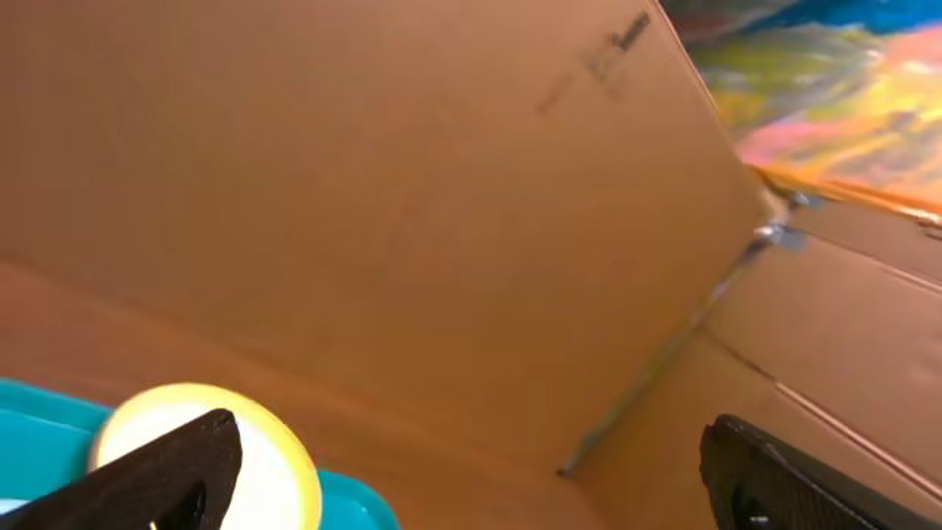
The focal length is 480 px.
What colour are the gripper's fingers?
Black
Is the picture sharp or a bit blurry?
It is a bit blurry, with soft detail across much of the scene.
Suppose you drive the end effector forward by 40 cm. Would you still come up short of the spot at (259,451)? Answer yes or no.
no
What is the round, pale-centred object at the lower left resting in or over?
It is in or over a teal object that looks like a tray or container.
Sideways and up-down adjustment to point the claw at the spot at (259,451)? (in centimeters) Reply in plain English.
Pointing the fingers straight at the spot at (259,451) calls for a shift of 20.2 cm left and 28.5 cm down.
